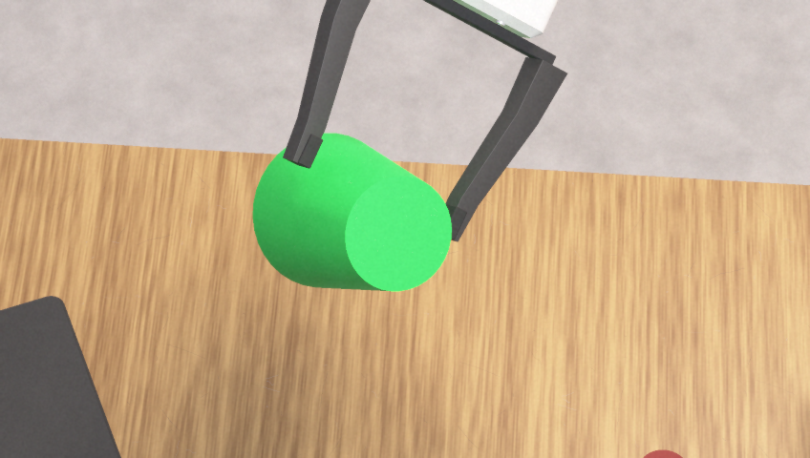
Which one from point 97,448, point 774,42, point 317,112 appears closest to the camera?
point 317,112

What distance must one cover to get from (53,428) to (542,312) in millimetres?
325

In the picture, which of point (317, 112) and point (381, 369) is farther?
point (381, 369)

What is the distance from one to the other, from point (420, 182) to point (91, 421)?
41.0cm

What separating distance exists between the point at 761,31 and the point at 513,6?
1.748m

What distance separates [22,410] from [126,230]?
15.8 centimetres

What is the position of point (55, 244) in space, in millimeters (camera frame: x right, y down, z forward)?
(-231, 10, 1821)

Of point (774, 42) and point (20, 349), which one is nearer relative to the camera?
point (20, 349)

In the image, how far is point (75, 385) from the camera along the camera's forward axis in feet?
5.724

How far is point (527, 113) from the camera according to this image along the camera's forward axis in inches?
57.87

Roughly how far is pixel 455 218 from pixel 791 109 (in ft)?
5.516

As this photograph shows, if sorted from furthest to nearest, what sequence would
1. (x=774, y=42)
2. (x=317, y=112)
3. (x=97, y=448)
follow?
(x=774, y=42) → (x=97, y=448) → (x=317, y=112)

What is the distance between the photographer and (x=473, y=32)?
123.80 inches

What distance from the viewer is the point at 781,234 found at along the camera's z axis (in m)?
1.833

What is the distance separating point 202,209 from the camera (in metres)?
1.839

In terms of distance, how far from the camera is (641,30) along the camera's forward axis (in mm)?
3150

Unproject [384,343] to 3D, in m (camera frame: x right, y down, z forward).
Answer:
(-0.013, 0.075, 1.780)

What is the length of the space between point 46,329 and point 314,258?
38.9 centimetres

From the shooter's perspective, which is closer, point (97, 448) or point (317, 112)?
point (317, 112)

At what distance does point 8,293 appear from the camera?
1798 millimetres

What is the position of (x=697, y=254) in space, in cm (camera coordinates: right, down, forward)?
(19.4, 1.7, 182.3)

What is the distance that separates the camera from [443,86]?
3.100m

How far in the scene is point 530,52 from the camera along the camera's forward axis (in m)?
1.470
